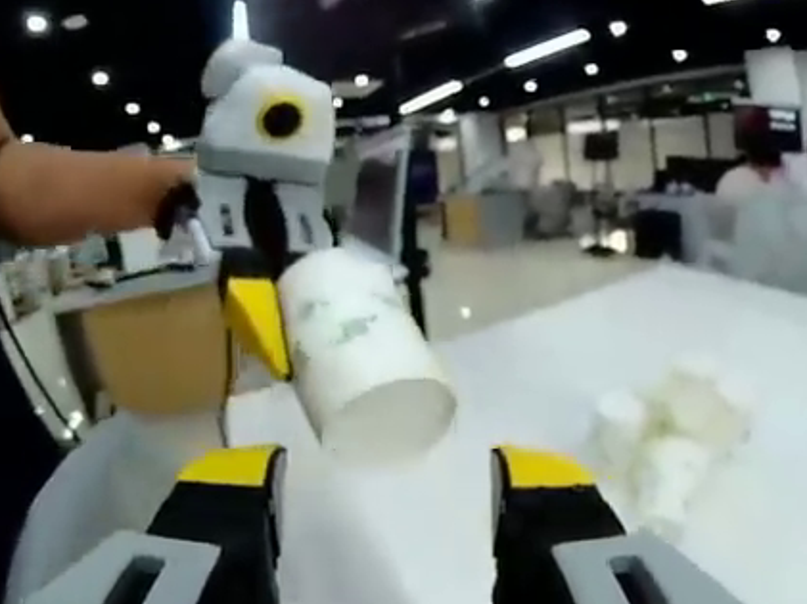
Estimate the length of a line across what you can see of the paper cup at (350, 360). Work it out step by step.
Physical size ≈ 5.0 cm
Edge pixels: (296, 388), (416, 328)
Apparent size = sqrt((416 - 296)^2 + (388 - 328)^2) = 134 px
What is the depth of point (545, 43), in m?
3.838
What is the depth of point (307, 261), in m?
0.183
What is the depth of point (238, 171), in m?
0.222
